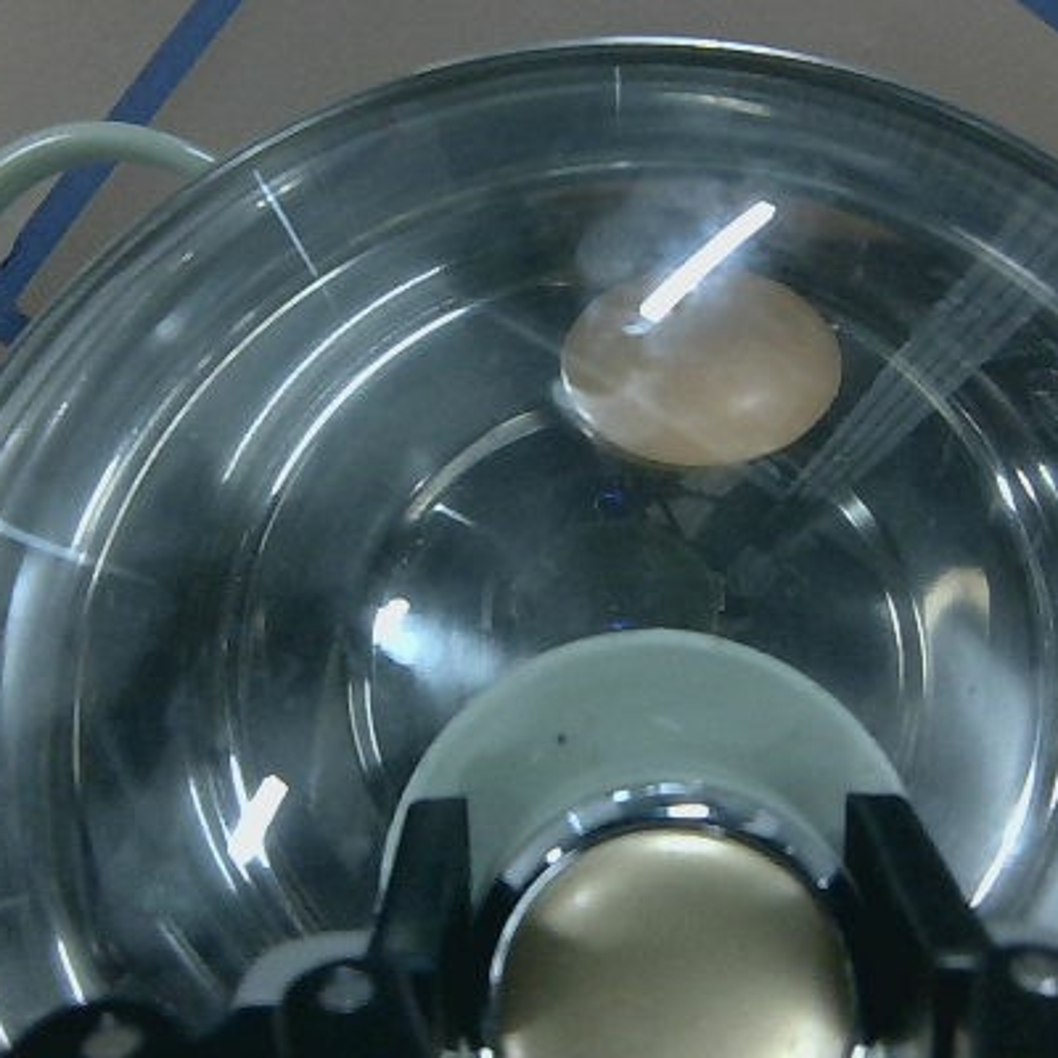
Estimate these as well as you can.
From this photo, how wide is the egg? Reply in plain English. To grasp the egg, the gripper must open about 6.0 cm.
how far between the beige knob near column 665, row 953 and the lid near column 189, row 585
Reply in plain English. In the real scene, the beige knob and the lid are separated by 13.6 cm, point to point.
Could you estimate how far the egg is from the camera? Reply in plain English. The egg lies at roughly 26.3 cm from the camera.
